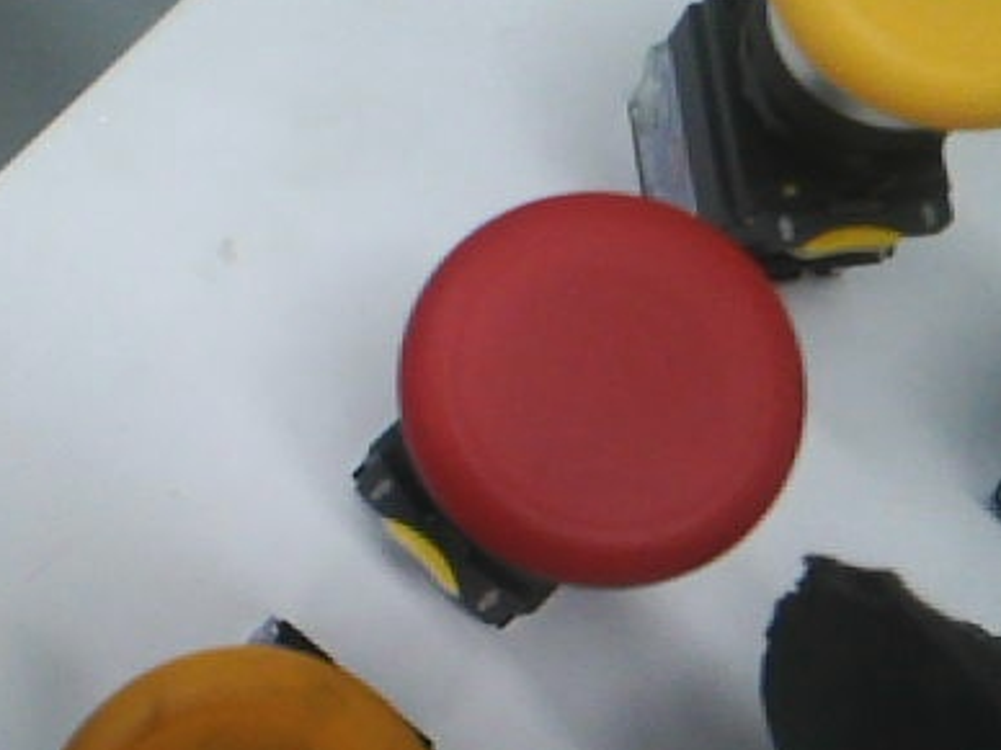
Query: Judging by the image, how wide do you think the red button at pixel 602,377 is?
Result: That'd be about 37 mm.
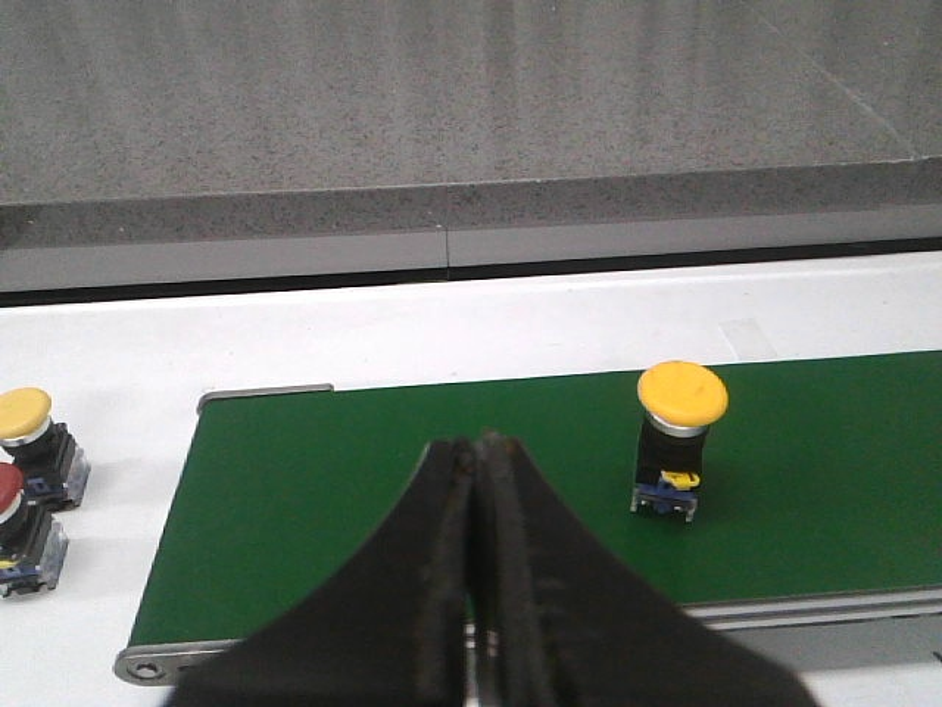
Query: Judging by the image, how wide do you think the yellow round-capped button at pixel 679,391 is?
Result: That'd be about 39 mm.
